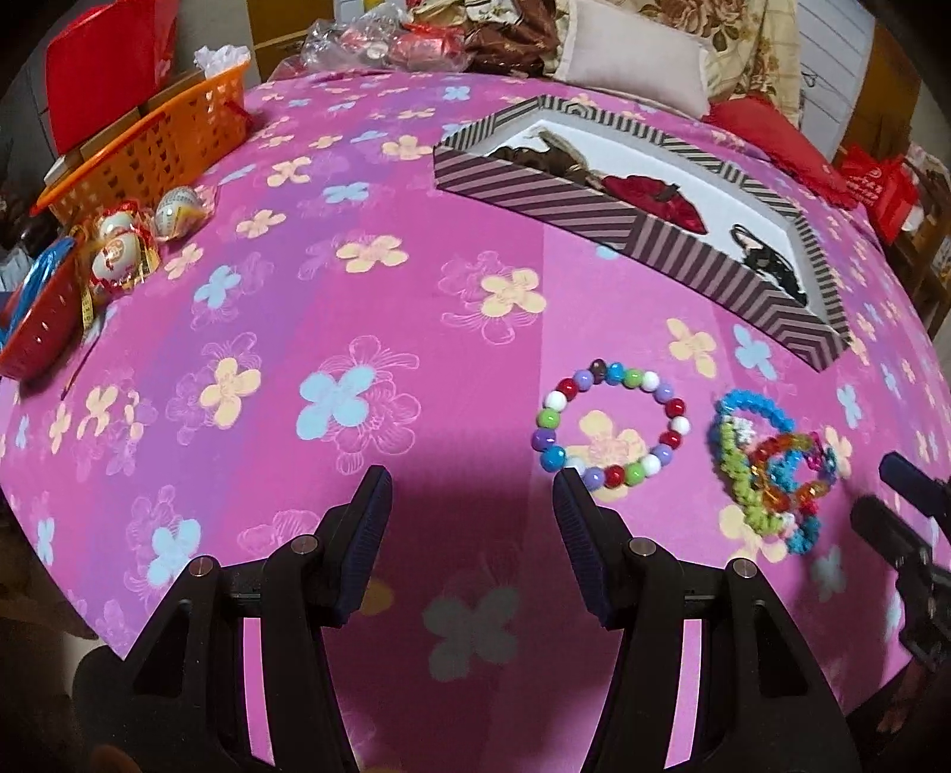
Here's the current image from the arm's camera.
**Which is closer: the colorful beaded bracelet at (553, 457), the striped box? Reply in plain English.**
The colorful beaded bracelet is closest.

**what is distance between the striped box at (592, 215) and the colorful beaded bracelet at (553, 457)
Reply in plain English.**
The distance is about 15.4 centimeters.

